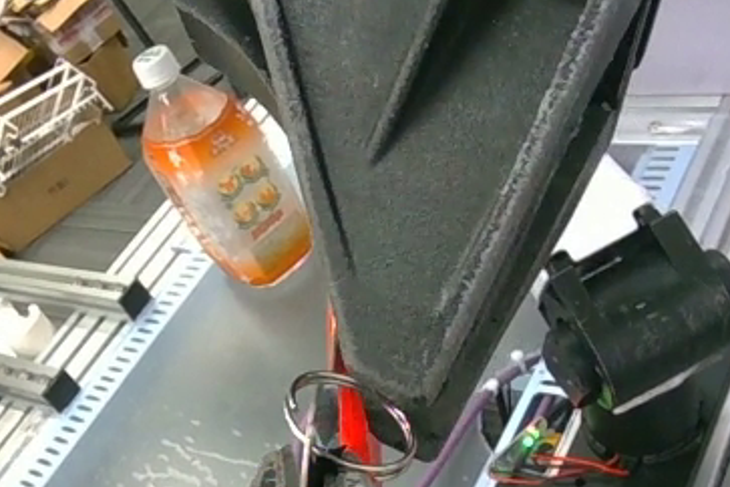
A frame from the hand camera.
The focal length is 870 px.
Does the orange bottle have a width larger than 5 inches? Return a boolean.
false

Actual length of the orange bottle, please. Give it in inches. Round it.
8 inches

Estimate the distance from the camera to the orange bottle. Give it in inches. Round it.
26 inches

